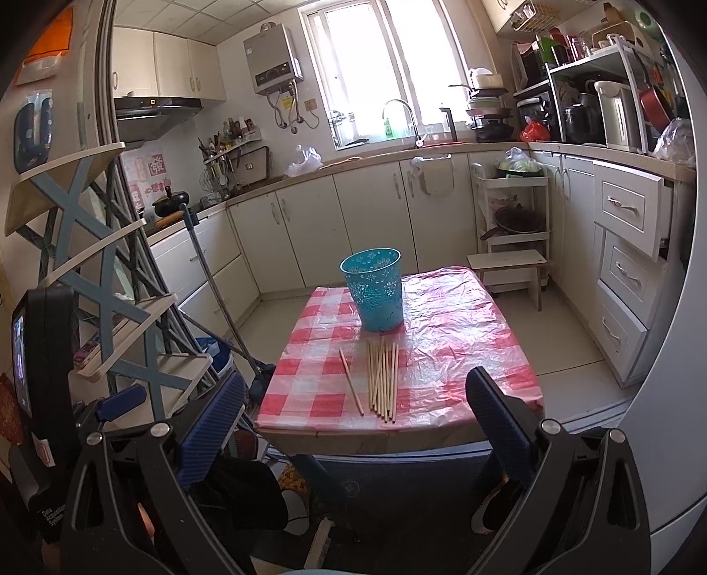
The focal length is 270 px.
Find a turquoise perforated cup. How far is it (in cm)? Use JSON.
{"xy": [374, 289], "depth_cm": 55.4}
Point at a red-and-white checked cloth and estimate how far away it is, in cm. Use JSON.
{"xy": [463, 350], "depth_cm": 49.4}
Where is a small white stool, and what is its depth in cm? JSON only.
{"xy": [507, 259], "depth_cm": 112.1}
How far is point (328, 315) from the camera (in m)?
0.728
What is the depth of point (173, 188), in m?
1.652
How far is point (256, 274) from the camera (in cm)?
182.1
